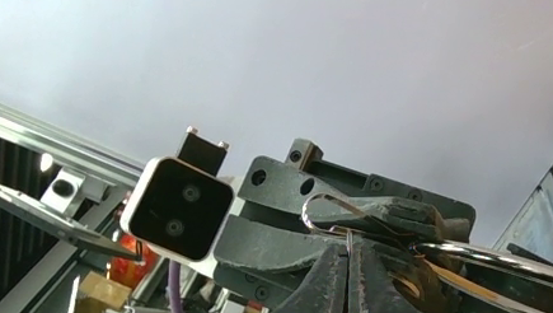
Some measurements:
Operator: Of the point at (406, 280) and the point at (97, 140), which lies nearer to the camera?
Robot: the point at (406, 280)
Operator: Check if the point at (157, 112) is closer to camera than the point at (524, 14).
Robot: no
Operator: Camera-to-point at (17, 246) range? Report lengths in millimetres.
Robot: 4487 mm
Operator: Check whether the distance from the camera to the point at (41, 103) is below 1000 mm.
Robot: yes
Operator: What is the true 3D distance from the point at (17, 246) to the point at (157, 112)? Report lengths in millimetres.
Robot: 4227 mm
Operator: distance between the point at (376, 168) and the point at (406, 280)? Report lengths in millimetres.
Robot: 572 mm
